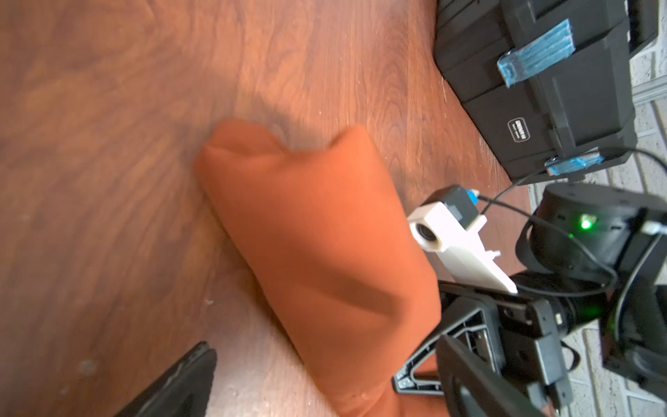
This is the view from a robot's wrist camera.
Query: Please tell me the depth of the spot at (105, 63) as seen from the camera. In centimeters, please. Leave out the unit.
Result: 10.7
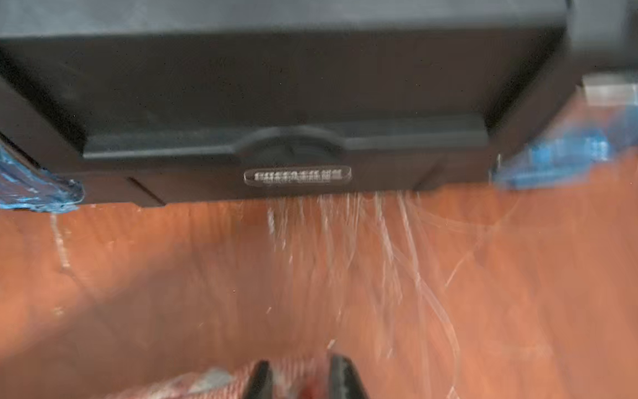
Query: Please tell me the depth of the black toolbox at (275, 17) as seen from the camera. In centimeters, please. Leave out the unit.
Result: 9.7
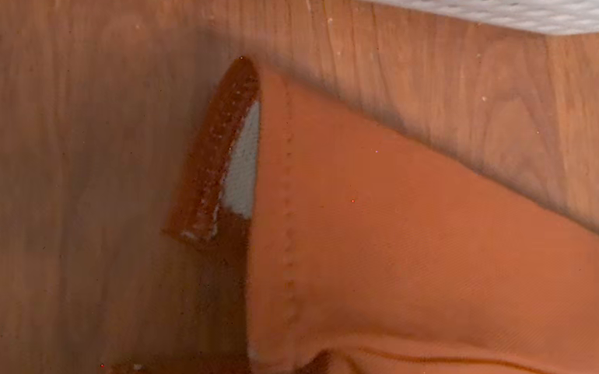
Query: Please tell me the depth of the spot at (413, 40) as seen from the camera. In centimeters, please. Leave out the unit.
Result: 17.3
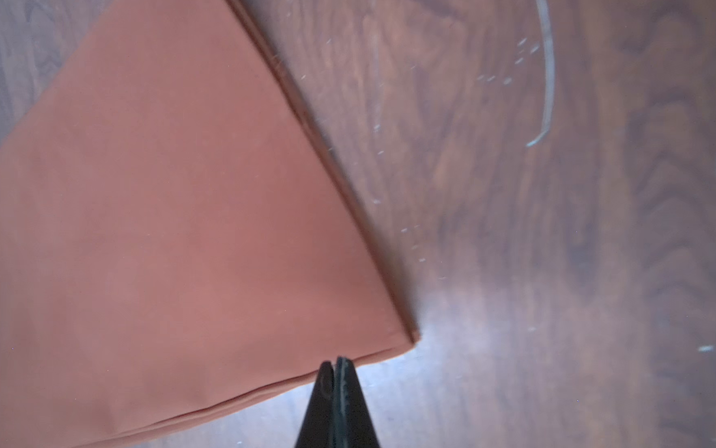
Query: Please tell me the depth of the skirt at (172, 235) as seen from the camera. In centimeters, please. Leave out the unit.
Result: 16.8
